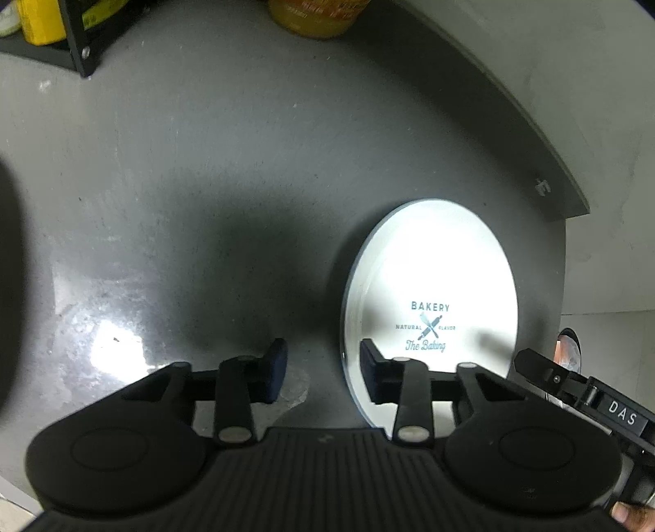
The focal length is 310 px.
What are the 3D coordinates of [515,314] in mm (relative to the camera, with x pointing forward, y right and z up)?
(221, 162, -33)

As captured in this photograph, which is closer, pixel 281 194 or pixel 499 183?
pixel 281 194

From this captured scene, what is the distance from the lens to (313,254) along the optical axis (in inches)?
7.39

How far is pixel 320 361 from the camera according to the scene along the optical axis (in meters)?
0.18

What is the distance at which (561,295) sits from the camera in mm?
336

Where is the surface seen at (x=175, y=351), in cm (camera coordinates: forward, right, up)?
(14.9, -8.1, -4.2)

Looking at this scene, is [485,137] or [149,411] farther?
[485,137]

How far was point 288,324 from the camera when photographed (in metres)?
0.18

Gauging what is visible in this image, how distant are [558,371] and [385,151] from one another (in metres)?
0.20

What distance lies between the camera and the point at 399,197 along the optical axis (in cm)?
22.0

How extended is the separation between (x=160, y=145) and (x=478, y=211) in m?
0.27

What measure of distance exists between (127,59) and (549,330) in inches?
20.35

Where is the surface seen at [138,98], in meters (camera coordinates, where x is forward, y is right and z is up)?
(0.148, -0.121, 0.115)

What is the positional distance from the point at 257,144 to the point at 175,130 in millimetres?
54

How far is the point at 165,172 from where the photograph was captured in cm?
15.4

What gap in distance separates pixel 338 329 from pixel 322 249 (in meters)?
0.05

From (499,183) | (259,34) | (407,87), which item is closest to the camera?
(259,34)

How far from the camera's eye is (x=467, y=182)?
0.26m

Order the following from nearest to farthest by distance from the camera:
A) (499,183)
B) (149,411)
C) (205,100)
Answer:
(149,411), (205,100), (499,183)

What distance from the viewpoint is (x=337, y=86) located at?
0.21m

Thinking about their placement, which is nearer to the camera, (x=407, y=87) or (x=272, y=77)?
(x=272, y=77)

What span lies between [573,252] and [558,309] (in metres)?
0.23

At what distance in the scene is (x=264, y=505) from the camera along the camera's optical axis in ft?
0.13
